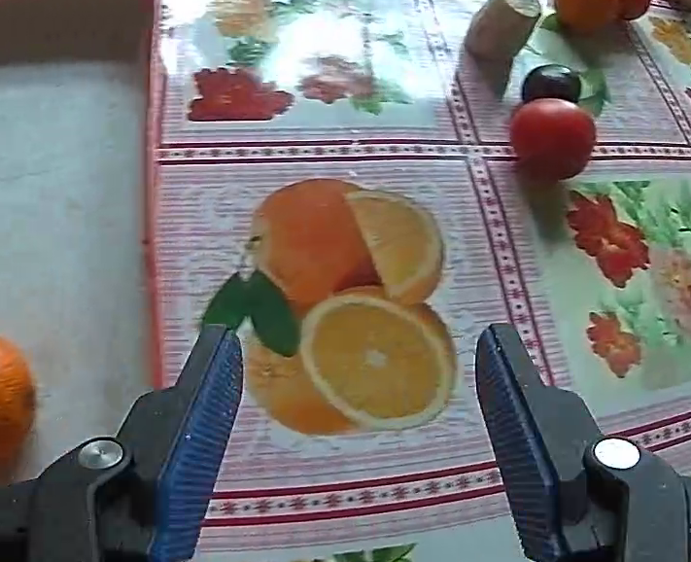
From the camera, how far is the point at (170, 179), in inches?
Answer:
Depth: 8.0in.
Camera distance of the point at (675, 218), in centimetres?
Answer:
About 22.8cm.
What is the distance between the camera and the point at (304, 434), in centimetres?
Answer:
17.0cm from the camera.
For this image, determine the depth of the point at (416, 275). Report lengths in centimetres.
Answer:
I'd say 19.8cm.
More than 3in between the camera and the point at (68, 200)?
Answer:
yes
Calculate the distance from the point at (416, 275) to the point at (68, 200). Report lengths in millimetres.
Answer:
122mm or so.
